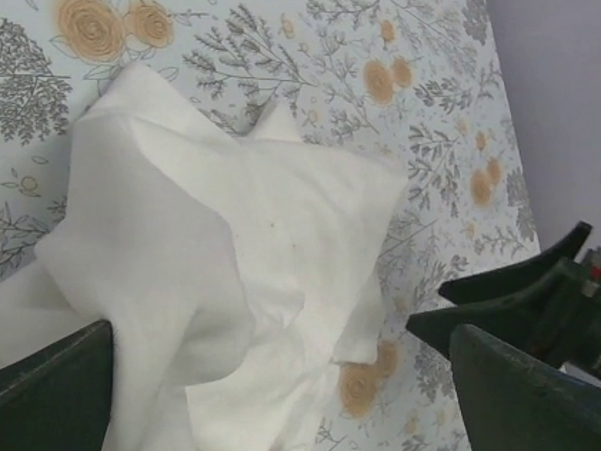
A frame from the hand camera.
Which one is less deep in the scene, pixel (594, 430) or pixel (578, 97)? pixel (594, 430)
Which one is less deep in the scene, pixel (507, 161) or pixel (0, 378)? pixel (0, 378)
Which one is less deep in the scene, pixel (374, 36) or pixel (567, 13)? pixel (374, 36)
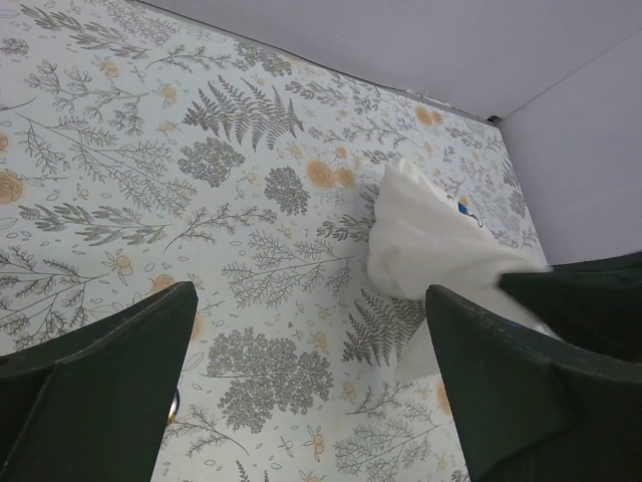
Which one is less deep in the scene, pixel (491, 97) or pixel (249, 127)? pixel (249, 127)
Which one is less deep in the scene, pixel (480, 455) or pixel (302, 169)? pixel (480, 455)
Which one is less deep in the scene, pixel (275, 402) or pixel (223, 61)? pixel (275, 402)
